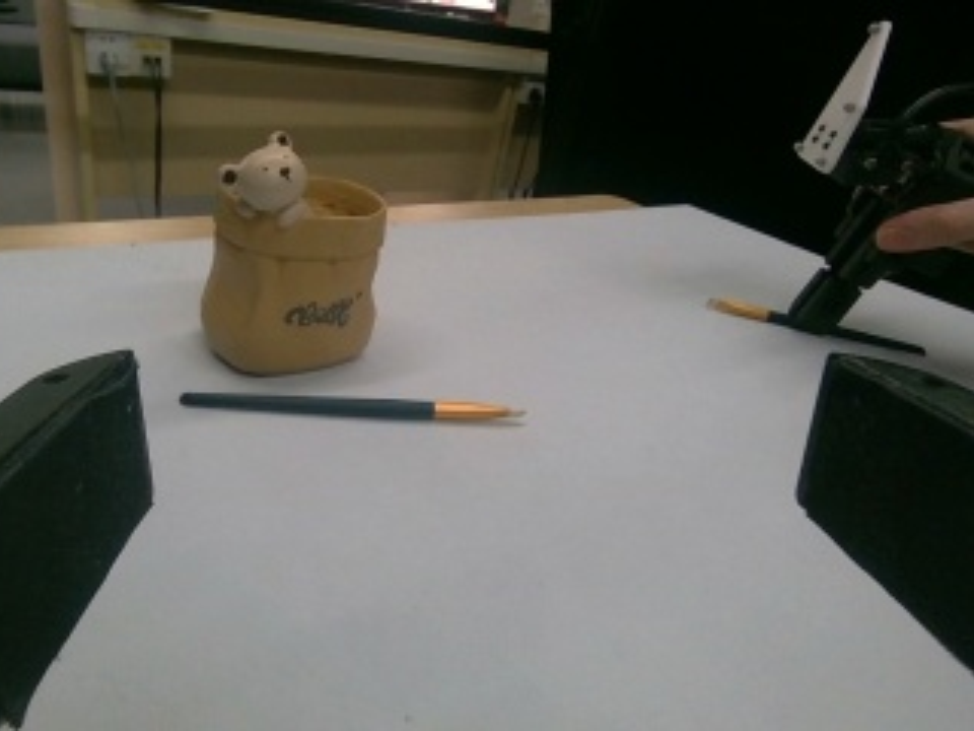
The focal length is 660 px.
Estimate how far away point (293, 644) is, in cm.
19.0
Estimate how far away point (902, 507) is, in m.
0.08
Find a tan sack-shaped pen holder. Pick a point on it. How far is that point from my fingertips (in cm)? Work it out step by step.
Where the fingertips would meet: pixel (462, 376), depth ~ 11.2 cm
Tan sack-shaped pen holder: pixel (290, 312), depth ~ 29.2 cm
Forward = object depth - fingertip depth = 29.2 - 11.2 = 18.0 cm
Right of the fingertips ~ -6.0 cm
Down from the fingertips ~ -2.5 cm
Distance = sqrt(forward**2 + right**2 + down**2) = sqrt(18.0**2 + (-6.0)**2 + (-2.5)**2) = 19.1 cm
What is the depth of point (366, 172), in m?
1.85
